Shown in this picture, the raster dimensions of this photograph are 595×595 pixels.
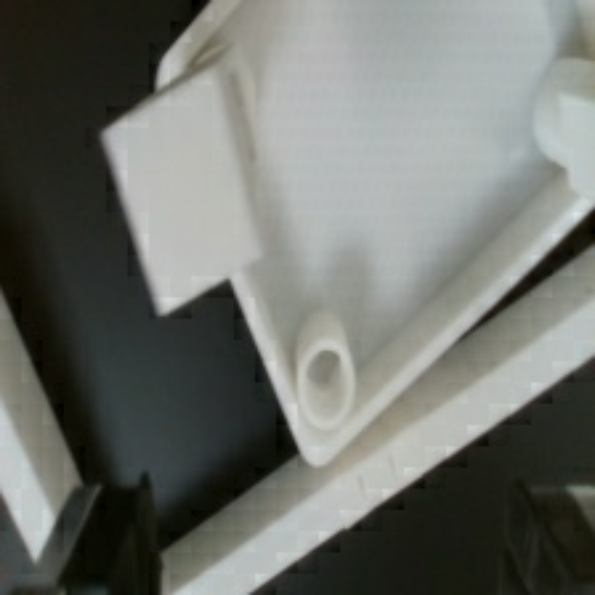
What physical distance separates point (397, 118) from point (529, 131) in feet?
0.260

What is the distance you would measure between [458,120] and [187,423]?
0.643 feet

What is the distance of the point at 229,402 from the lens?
0.270m

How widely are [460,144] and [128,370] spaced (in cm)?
21.5

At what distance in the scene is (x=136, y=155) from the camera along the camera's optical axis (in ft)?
0.368

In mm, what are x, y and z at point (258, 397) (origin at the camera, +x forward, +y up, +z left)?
(270, -38, 28)

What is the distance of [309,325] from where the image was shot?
25.0cm

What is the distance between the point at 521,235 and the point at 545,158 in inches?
1.25

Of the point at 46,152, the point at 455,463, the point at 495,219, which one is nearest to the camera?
the point at 46,152

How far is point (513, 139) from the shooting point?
0.247 m

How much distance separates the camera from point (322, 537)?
258 mm

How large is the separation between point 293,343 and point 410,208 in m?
0.084

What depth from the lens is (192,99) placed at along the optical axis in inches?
4.35

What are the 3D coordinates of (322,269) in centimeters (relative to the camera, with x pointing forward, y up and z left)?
(25.4, 0.8, -1.3)

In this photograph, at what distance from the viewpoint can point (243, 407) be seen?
10.69 inches

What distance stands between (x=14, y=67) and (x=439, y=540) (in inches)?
12.30

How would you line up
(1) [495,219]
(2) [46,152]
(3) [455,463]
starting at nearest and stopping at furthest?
(2) [46,152] < (1) [495,219] < (3) [455,463]

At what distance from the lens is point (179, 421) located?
0.270 m

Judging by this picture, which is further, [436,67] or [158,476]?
[158,476]

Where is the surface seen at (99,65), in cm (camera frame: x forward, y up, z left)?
(22.6, 6.9, 10.9)

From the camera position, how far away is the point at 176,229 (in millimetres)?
117

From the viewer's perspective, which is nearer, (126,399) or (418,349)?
(418,349)

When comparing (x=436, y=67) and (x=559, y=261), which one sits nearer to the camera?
(x=436, y=67)
